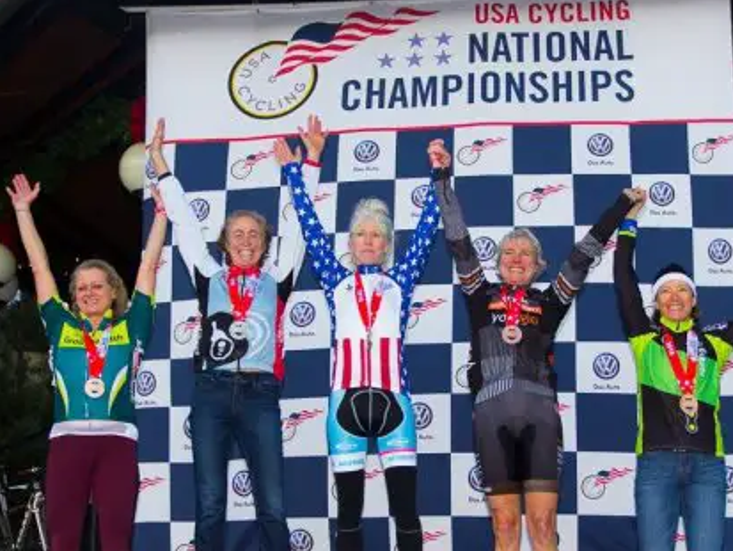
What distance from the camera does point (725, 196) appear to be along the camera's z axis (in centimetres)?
590

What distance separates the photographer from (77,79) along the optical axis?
7.71 m

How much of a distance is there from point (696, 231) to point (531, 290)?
6.16ft

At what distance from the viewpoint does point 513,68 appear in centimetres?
627

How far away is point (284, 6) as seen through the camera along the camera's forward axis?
21.7 ft

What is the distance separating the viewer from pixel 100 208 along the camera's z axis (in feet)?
32.1

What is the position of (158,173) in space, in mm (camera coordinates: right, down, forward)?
(-963, -472, 5145)

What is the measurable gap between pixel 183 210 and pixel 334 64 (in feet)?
6.16

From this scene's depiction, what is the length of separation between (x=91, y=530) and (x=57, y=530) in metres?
5.46

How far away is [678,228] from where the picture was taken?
590 cm

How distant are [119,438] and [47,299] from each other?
73 cm

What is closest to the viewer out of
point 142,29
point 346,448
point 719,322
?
point 346,448

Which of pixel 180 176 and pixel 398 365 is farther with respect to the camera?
pixel 180 176

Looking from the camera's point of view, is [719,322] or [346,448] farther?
[719,322]

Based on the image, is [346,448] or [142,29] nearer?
[346,448]

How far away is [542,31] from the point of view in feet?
20.7

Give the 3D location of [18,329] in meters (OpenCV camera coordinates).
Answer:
(-6.03, 0.96, 19.24)

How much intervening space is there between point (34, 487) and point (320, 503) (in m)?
6.47

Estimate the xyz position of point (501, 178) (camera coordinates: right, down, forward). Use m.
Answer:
(0.77, -0.55, 6.08)

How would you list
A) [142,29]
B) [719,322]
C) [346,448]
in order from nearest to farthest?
[346,448]
[719,322]
[142,29]

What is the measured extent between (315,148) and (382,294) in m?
0.83

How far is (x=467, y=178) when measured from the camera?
610 centimetres

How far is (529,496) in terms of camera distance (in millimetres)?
4096
